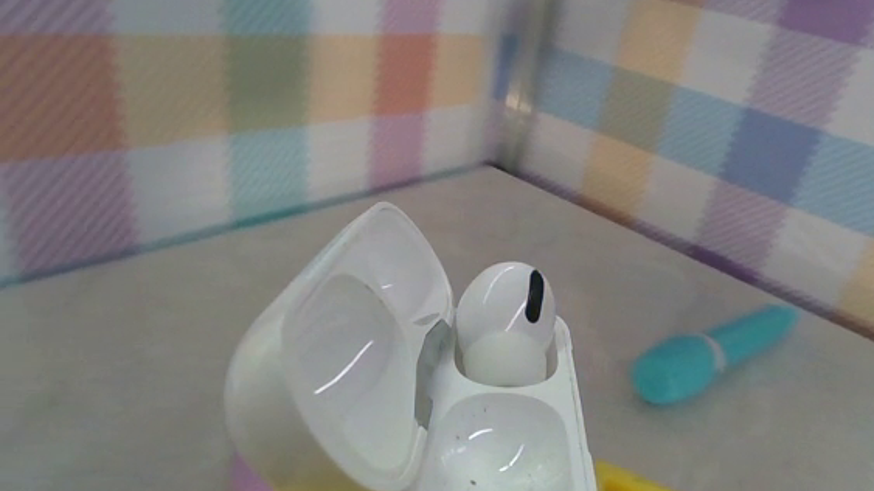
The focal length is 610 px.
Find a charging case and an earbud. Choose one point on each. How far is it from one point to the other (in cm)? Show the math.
Charging case: pixel (353, 404), depth ≈ 6.0 cm
Earbud: pixel (505, 314), depth ≈ 8.8 cm
Gap across the image ≈ 1.7 cm
Depth gap = 8.8 - 6.0 = 2.8 cm
Total distance = √(gap across the image² + depth gap²) = √(1.7² + 2.8²) = 3.3 cm
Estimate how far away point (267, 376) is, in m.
0.05
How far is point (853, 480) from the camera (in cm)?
41.7
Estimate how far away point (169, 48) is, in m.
0.48
